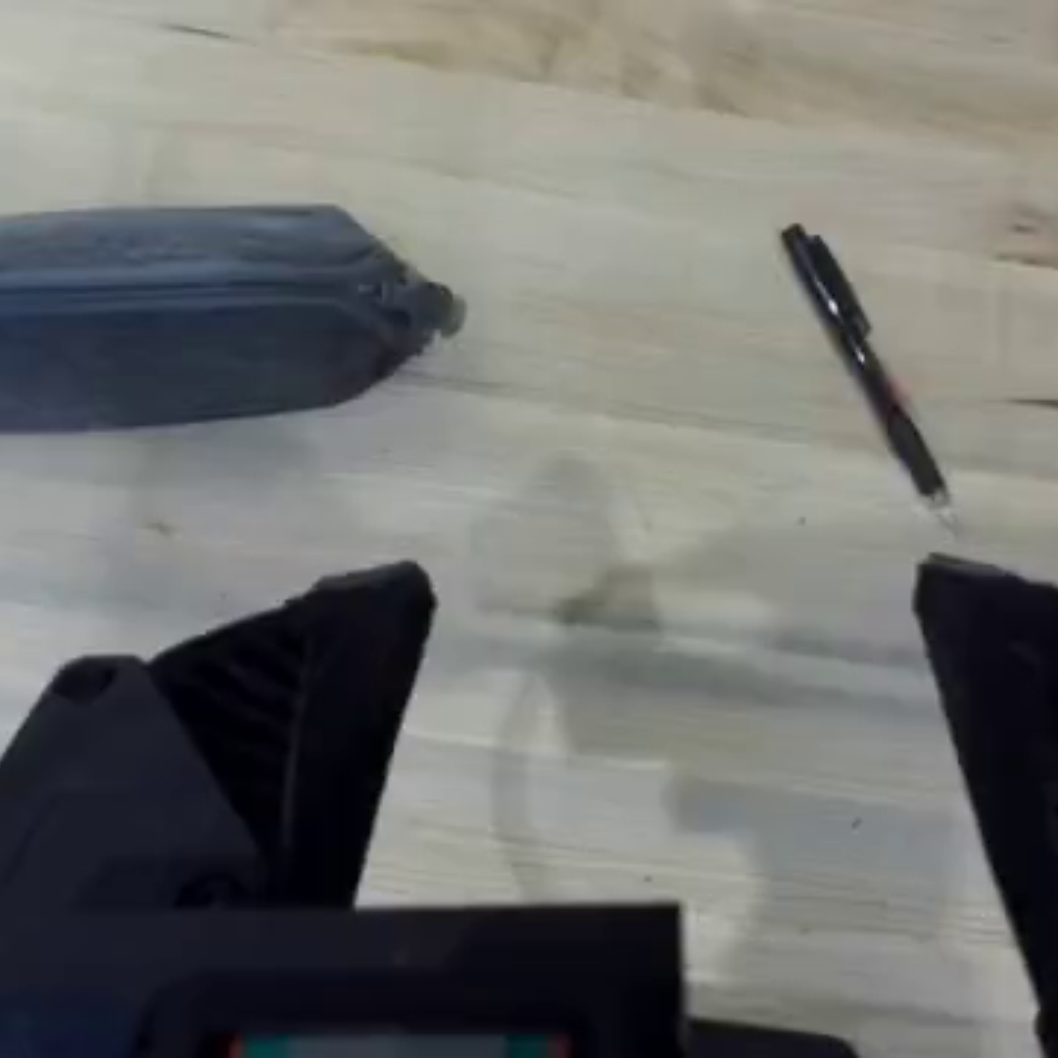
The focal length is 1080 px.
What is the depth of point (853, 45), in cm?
46.4
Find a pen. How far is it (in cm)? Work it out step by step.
Location: (862, 365)
Edge pixels: (794, 227), (946, 506)
Apparent span = sqrt((946 - 794)**2 + (506 - 227)**2) = 318 px
Real span ~ 13.4 cm
Distance = focal length * real span / apparent span = 1080 * 13.4 / 318 = 45.5 cm
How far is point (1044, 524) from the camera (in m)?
0.458
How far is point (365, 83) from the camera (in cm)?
45.7
